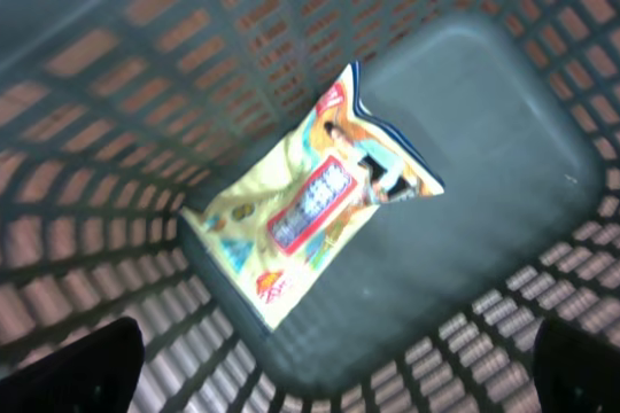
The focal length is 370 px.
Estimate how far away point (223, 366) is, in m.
0.270
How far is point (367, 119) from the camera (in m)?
0.290
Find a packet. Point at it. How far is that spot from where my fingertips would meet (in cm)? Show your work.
Where the fingertips would meet: at (327, 339), depth ~ 9.5 cm
Packet: at (343, 166), depth ~ 29.5 cm
Forward = object depth - fingertip depth = 29.5 - 9.5 = 20.0 cm
Right of the fingertips ~ 1.1 cm
Down from the fingertips ~ -6.6 cm
Total distance = sqrt(forward**2 + right**2 + down**2) = sqrt(20.0**2 + 1.1**2 + (-6.6)**2) = 21.1 cm
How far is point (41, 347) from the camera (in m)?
0.163
